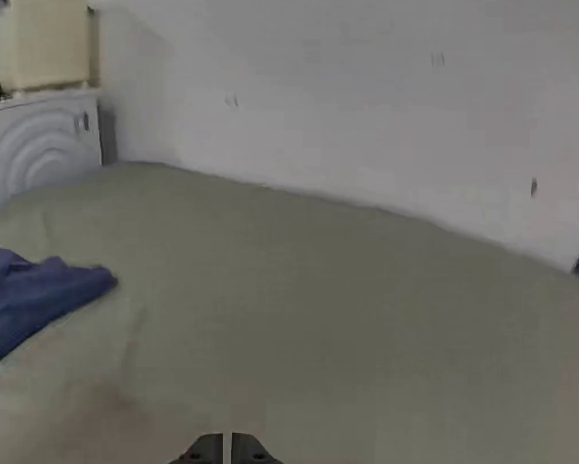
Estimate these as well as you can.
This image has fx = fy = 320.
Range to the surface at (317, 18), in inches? 34.7 inches.
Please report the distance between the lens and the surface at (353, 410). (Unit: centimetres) Depth: 24.5 centimetres.
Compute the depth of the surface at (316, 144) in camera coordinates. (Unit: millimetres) Depth: 1026 millimetres.
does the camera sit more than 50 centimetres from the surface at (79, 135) yes
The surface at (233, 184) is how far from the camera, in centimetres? About 88.6 centimetres from the camera.
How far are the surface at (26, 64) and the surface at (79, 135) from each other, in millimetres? Close to 402 millimetres.
